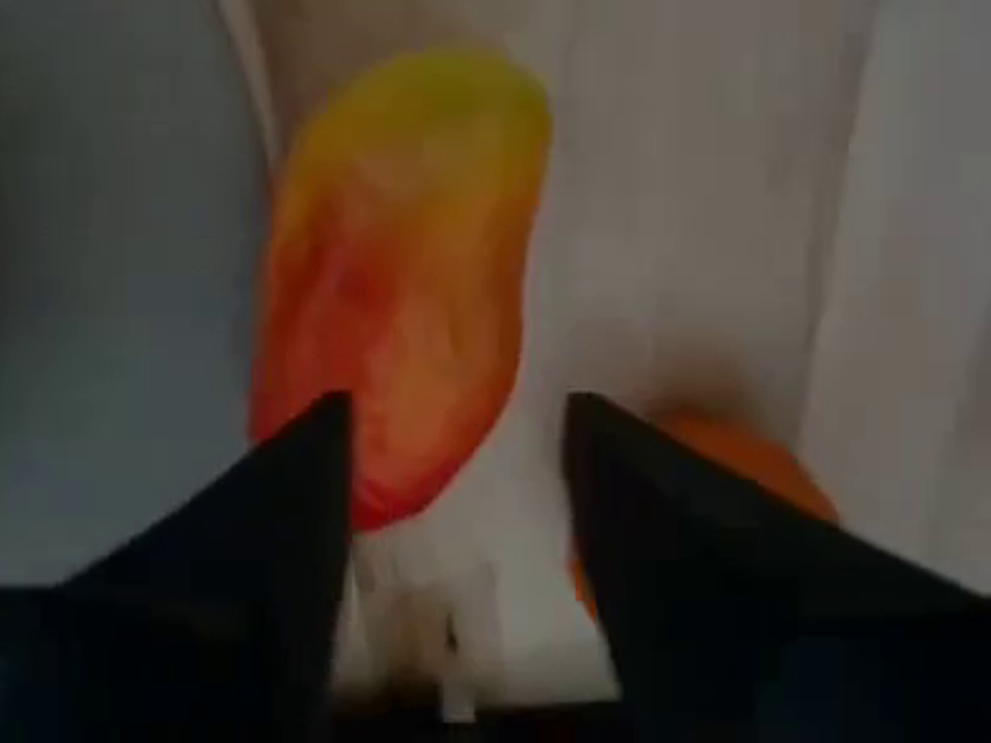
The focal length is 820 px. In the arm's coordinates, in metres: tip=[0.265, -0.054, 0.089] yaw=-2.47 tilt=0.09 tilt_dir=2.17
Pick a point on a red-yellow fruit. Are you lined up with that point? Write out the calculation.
Red-yellow fruit: pixel (394, 287)
Spot straight below the gripper: (455, 289)
Offset right in the picture ≈ -0.012 m
Offset up in the picture ≈ 0.001 m
Picture right, in the arm's axes = (cos(yaw), sin(yaw)) = (cos(-2.47), sin(-2.47)) = (-0.783, -0.622)
Picture up, in the arm's axes = (-sin(yaw), cos(yaw)) = (0.622, -0.783)
Move = offset right · picture right + offset up · picture up = -0.012 · (-0.783, -0.622) + 0.001 · (0.622, -0.783) = (0.010, 0.007) m
New position = tip + move = (0.265, -0.054) + (0.010, 0.007) = (0.275, -0.047) m
Distance to move = √(0.010² + 0.007²) = 0.012 m
Lined up (within 0.02 m)? 0.012 < 0.02, so yes
